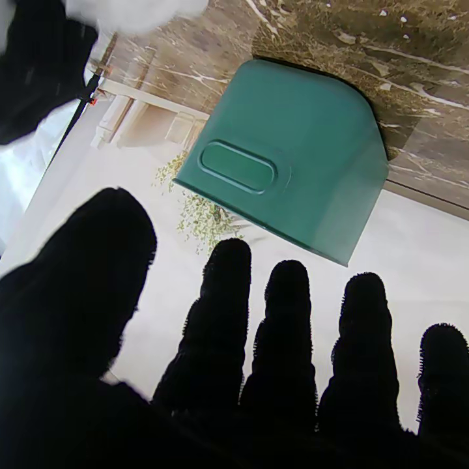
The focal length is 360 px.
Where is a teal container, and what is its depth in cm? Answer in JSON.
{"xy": [286, 163], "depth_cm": 30.2}
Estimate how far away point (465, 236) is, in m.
0.561
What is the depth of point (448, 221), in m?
0.577
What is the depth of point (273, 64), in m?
0.335
